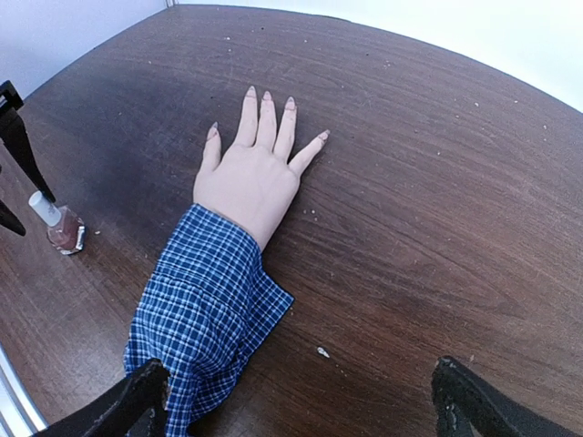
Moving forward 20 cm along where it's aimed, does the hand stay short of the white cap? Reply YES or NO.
NO
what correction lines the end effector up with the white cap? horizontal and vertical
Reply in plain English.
Needs 21 cm to the left and 1 cm up to point at the white cap.
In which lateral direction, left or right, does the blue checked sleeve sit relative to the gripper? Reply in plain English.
I'm going with left.
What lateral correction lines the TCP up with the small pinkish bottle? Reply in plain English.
Around 20 cm to the left.
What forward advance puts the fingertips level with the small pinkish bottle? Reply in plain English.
Still 13 cm.
